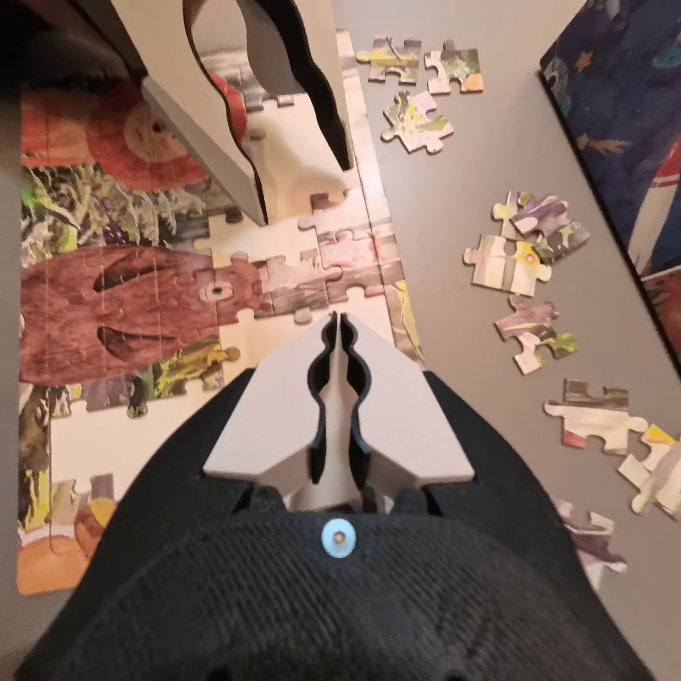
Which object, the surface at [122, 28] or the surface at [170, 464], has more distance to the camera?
surface at [122, 28]
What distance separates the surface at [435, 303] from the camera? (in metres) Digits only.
0.160
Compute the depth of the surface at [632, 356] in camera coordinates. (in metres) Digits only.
0.152
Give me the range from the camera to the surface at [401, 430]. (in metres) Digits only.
0.074
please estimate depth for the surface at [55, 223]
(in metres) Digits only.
0.171
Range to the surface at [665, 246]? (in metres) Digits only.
0.145
